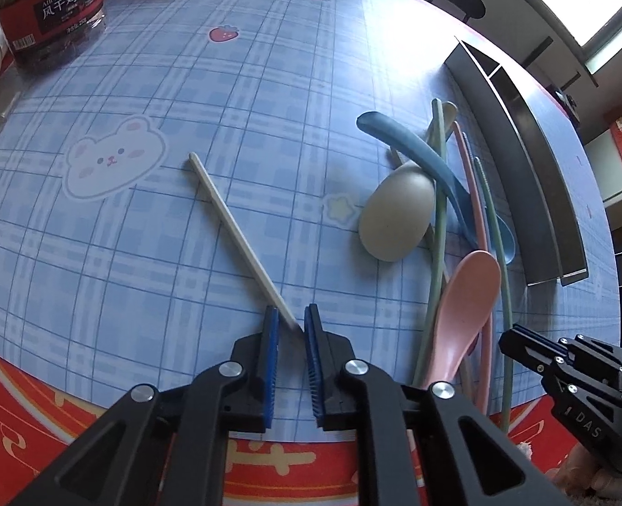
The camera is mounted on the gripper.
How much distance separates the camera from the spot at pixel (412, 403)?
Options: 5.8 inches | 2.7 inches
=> 2.7 inches
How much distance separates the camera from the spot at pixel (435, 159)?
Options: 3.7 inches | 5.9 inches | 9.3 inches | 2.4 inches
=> 5.9 inches
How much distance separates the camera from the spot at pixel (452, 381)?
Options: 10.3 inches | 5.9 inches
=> 5.9 inches
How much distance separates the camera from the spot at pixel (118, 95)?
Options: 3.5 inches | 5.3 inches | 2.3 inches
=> 5.3 inches
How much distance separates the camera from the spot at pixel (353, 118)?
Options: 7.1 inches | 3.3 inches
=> 7.1 inches
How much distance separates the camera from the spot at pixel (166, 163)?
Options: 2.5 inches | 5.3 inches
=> 5.3 inches
